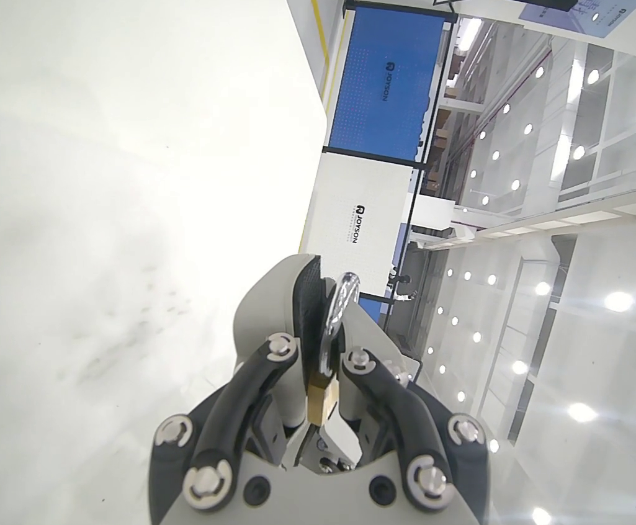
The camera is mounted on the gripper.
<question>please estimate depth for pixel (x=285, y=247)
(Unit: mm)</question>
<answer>About 554 mm.</answer>
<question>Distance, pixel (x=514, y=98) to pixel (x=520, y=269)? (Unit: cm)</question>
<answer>About 323 cm.</answer>
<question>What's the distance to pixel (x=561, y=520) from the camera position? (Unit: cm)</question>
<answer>About 348 cm.</answer>
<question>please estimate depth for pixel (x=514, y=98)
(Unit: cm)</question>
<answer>About 550 cm.</answer>
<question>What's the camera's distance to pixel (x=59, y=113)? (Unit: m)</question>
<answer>About 0.13 m.</answer>
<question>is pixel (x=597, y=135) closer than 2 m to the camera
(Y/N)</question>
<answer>N.</answer>
